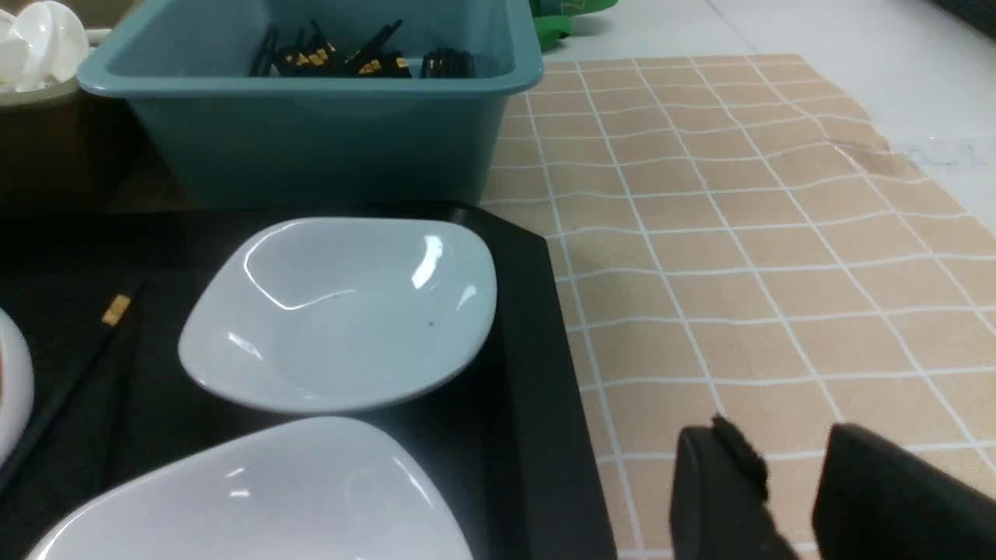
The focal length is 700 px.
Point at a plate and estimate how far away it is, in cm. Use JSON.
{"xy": [340, 320], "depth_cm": 34.5}
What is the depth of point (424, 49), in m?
0.602
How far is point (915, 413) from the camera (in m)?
0.305
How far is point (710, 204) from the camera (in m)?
0.437
